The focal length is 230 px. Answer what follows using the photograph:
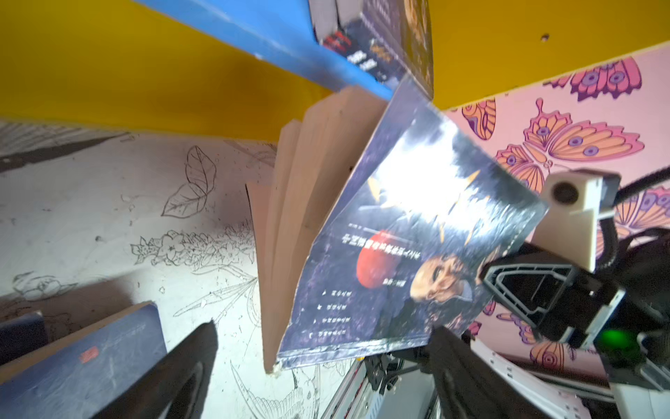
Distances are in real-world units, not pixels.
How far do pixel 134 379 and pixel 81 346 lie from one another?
0.122 feet

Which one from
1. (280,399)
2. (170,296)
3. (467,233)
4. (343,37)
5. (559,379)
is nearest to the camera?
(343,37)

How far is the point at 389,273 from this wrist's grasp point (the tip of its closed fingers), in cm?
5.8

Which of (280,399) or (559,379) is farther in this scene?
(559,379)

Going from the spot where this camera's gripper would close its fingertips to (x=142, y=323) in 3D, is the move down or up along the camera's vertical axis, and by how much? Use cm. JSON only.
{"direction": "down", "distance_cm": 1.9}

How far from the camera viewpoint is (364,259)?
0.12 m

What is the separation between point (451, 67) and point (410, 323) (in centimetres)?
26.4

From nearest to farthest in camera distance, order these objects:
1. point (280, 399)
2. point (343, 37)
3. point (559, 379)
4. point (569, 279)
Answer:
point (343, 37) → point (569, 279) → point (280, 399) → point (559, 379)

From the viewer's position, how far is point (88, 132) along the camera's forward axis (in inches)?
6.28

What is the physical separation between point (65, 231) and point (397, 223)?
7.89 inches

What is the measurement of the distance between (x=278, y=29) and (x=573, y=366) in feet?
3.04

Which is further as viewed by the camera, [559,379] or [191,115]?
[559,379]

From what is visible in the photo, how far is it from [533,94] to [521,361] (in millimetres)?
649

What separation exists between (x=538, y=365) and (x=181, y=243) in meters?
0.90

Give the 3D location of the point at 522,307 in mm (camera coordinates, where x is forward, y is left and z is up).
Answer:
(218, -187, -89)

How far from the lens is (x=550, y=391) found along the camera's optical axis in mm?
399

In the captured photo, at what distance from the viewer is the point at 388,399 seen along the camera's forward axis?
1.576 ft

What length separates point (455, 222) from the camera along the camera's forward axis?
14.9cm

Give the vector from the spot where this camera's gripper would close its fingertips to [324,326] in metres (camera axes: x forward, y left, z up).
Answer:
(0.023, -0.002, -0.006)

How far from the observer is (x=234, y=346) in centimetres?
22.9

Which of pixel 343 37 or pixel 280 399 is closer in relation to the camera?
pixel 343 37

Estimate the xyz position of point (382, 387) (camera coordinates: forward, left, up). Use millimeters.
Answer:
(438, -113, -319)

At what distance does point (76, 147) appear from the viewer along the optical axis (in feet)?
0.51

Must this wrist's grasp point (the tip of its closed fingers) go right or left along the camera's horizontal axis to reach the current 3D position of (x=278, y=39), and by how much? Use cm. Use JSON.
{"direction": "left", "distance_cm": 1.9}

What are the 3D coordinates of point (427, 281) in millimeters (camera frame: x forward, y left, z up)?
(163, -74, -50)

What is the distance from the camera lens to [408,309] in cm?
16.5

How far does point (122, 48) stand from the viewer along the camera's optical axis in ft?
0.56
